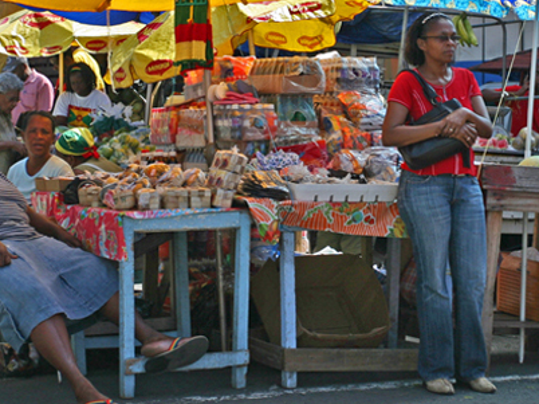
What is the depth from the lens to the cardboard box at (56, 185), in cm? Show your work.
Edge pixels: (34, 179), (73, 179)
Physical size across the view ≈ 22.2 cm
Size in the image = 73 - 34 = 39 px
Focal length ≈ 930 px
Depth = focal length * physical size / size in the image = 930 * 22.2 / 39 = 529.4 cm
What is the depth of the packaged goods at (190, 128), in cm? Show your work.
Edge pixels: (190, 108), (190, 149)
Physical size across the view ≈ 26.6 cm
Size in the image = 149 - 108 = 41 px
Depth = focal length * physical size / size in the image = 930 * 26.6 / 41 = 603.4 cm
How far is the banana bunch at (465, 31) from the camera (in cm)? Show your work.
Edge pixels: (461, 12), (475, 46)
Physical size across the view ≈ 28.9 cm
Size in the image = sqrt((475 - 461)^2 + (46 - 12)^2) = 37 px
Depth = focal length * physical size / size in the image = 930 * 28.9 / 37 = 726.4 cm
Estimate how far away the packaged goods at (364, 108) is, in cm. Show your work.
Edge pixels: (342, 107), (386, 107)
Physical size across the view ≈ 30.3 cm
Size in the image = 386 - 342 = 44 px
Depth = focal length * physical size / size in the image = 930 * 30.3 / 44 = 640.4 cm
